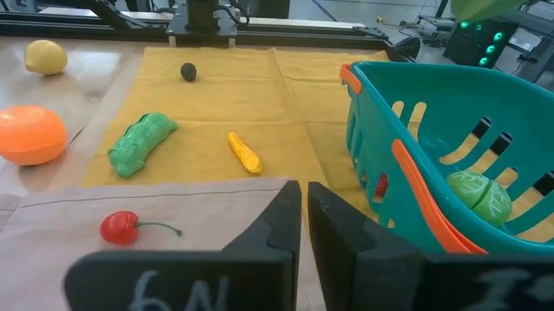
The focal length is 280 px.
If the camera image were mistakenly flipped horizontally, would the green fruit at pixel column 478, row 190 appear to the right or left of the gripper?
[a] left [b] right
a
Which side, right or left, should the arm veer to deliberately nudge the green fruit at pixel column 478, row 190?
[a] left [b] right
b
